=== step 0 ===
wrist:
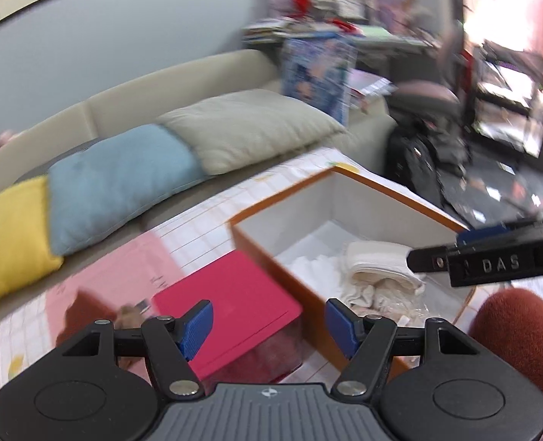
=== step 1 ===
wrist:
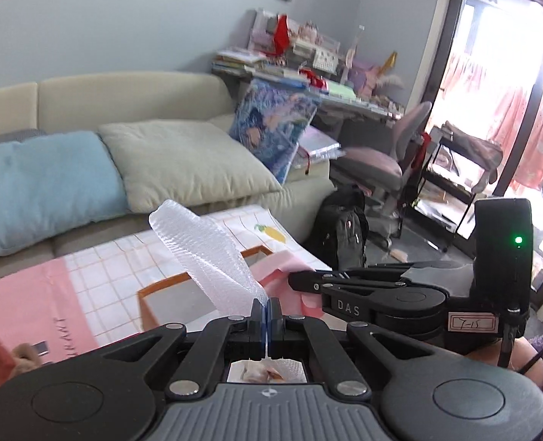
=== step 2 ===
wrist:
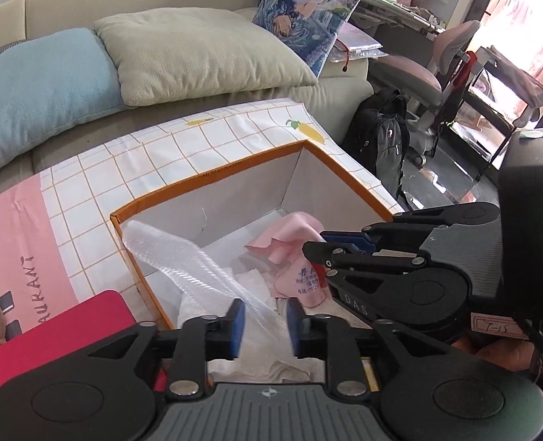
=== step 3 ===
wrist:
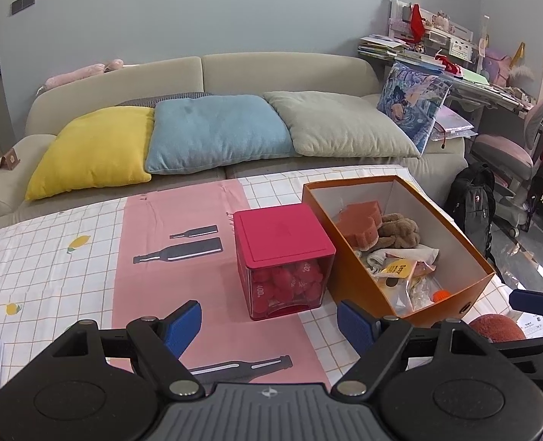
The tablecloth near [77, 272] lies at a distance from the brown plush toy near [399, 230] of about 603 mm.
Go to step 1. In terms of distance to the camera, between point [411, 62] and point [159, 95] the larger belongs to point [411, 62].
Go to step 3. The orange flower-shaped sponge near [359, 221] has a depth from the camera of 451 mm.
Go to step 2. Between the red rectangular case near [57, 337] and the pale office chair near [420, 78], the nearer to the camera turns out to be the red rectangular case.
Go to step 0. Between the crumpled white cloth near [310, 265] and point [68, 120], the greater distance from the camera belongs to point [68, 120].
